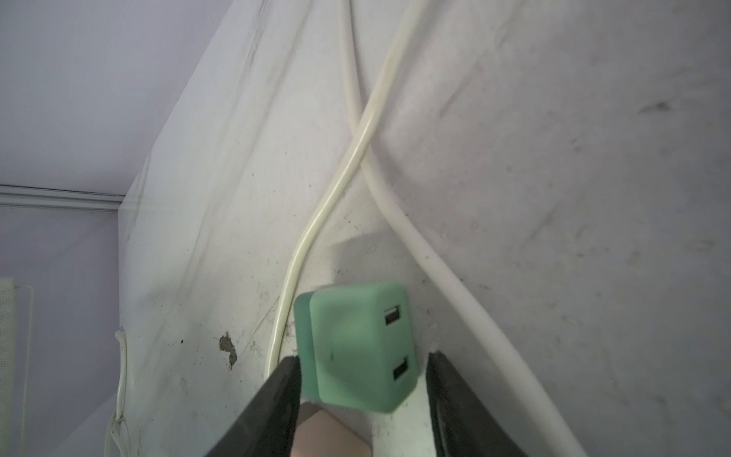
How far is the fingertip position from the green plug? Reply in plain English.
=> Right now, the green plug is 0.2 inches from the gripper tips.
